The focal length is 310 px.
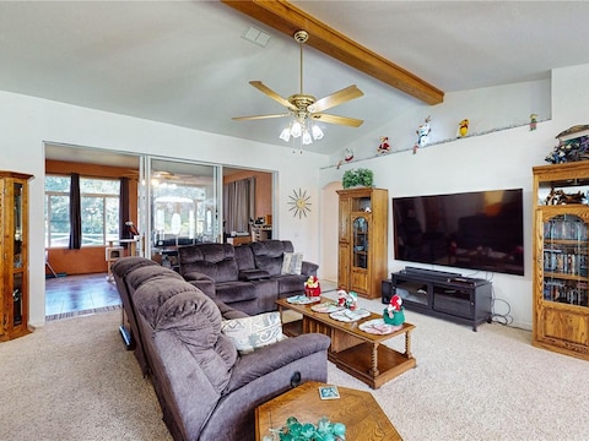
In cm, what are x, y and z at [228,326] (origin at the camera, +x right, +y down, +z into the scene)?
(-39, 64, 187)

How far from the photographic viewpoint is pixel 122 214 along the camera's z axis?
804 cm

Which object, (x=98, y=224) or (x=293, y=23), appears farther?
(x=98, y=224)

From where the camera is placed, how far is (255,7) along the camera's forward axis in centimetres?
266

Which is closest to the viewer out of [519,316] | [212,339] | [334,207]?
[212,339]

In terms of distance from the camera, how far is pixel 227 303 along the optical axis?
162 inches

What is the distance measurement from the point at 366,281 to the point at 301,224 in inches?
77.5

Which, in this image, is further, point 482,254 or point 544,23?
point 482,254

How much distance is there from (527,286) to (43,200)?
624cm

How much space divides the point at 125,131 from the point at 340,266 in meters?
4.19

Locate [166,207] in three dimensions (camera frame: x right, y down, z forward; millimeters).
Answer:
(-2122, -215, 5200)

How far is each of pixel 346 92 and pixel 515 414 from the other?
9.15 feet

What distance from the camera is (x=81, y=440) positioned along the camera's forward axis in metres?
1.97

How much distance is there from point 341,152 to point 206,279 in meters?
4.06

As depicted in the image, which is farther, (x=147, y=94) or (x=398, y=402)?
(x=147, y=94)

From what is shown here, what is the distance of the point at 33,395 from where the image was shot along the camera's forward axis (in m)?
2.48

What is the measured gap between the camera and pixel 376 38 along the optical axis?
127 inches

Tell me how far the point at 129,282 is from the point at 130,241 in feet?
17.3

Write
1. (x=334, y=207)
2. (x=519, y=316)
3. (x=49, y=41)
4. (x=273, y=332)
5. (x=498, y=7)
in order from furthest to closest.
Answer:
(x=334, y=207) > (x=519, y=316) > (x=49, y=41) > (x=498, y=7) > (x=273, y=332)

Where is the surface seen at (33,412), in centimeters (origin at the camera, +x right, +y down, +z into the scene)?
(-185, 137, 227)

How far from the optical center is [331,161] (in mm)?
6793

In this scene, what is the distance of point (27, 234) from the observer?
3.85 m

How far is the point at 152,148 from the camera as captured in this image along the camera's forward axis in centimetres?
483
